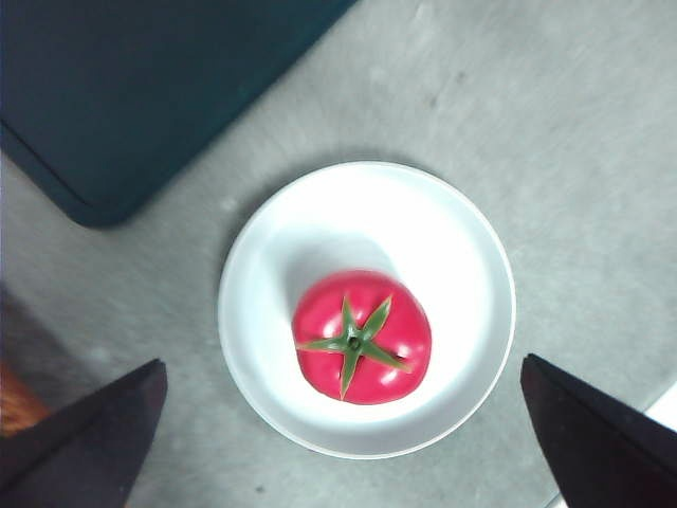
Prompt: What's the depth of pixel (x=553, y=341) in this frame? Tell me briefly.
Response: The camera is 32.5 centimeters from pixel (x=553, y=341).

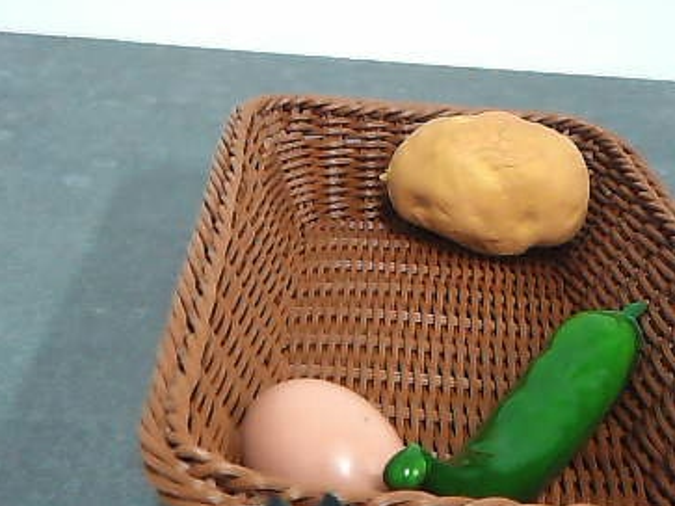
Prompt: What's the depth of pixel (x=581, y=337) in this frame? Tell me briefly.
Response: The camera is 30.4 centimeters from pixel (x=581, y=337).

